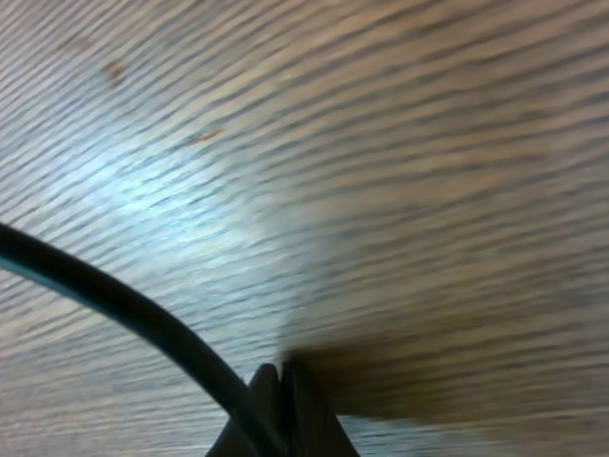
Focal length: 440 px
Where along the depth axis is the spot at pixel (258, 331), counting from the camera?
The photo places the spot at pixel (258, 331) at a depth of 3.8 inches.
Where along the depth axis is the spot at pixel (339, 397), counting from the camera?
The photo places the spot at pixel (339, 397) at a depth of 3.7 inches.
Where along the depth axis is the spot at pixel (566, 367), counting from the camera?
The photo places the spot at pixel (566, 367) at a depth of 3.1 inches.
Where along the depth axis is the spot at pixel (67, 168), counting from the camera?
The photo places the spot at pixel (67, 168) at a depth of 4.2 inches.
Where along the depth axis is the spot at pixel (348, 201), counting from the camera?
The photo places the spot at pixel (348, 201) at a depth of 3.3 inches.
Where along the depth axis is the spot at pixel (142, 397), counting from the camera?
The photo places the spot at pixel (142, 397) at a depth of 4.5 inches.
How far into the scene is the spot at pixel (273, 14), counting from the camera?
The spot at pixel (273, 14) sits 3.2 inches from the camera.
